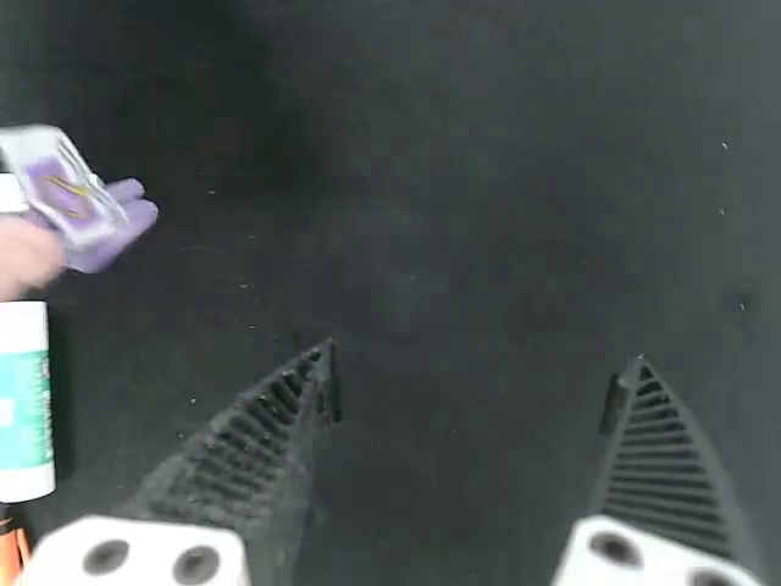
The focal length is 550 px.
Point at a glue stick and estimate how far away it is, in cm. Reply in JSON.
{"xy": [26, 393], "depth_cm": 22.7}
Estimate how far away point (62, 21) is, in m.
0.252
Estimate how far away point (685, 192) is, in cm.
31.5
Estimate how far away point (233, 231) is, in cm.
26.2
